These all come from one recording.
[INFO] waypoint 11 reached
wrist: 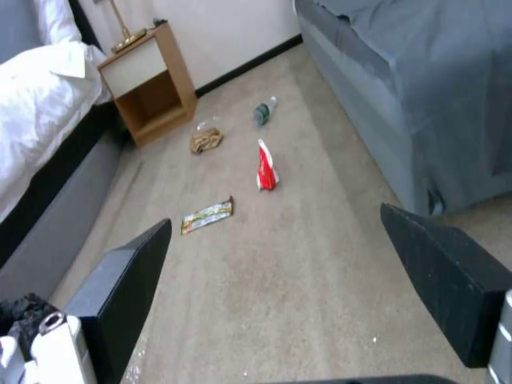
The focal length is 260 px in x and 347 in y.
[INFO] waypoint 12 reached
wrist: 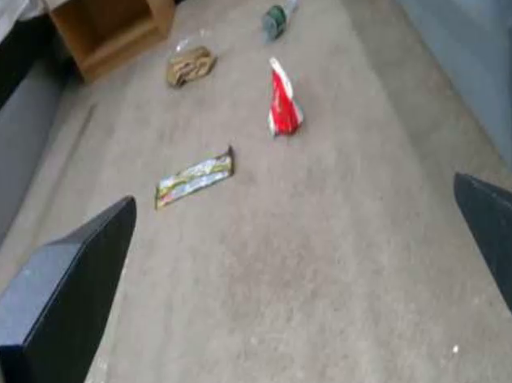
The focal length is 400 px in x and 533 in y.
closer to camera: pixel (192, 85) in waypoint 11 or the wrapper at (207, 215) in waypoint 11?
wrapper at (207, 215) in waypoint 11
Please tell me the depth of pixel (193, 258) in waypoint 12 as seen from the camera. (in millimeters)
788
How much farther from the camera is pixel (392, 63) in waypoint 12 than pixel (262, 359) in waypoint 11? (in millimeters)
337
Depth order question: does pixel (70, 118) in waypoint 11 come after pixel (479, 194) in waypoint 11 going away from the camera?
Yes
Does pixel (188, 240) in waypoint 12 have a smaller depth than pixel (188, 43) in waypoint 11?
Yes
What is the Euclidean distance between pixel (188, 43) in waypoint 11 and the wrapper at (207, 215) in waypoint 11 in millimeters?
1232
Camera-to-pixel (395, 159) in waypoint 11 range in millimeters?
573
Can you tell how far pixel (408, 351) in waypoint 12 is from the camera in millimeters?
507
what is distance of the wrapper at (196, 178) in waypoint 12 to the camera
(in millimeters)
929
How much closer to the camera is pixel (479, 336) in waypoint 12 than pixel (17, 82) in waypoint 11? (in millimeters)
625
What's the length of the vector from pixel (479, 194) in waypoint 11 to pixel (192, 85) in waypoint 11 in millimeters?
1751
